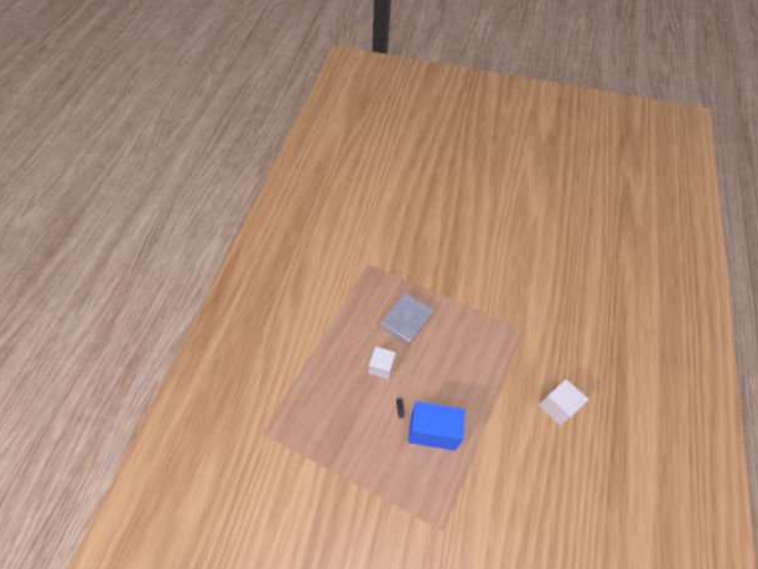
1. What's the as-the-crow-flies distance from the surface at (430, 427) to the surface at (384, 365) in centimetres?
roughly 12.4 centimetres
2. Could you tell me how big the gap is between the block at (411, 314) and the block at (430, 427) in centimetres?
roughly 11.6 centimetres
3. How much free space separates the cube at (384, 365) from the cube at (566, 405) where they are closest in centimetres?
roughly 23.3 centimetres
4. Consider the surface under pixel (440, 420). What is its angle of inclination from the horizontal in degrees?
roughly 0°
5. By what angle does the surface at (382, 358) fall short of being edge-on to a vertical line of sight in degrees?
roughly 90°
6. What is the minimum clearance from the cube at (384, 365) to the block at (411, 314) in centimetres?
roughly 3.5 centimetres
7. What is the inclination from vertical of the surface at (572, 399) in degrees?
roughly 90°
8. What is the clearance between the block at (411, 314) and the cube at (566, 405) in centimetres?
roughly 21.7 centimetres
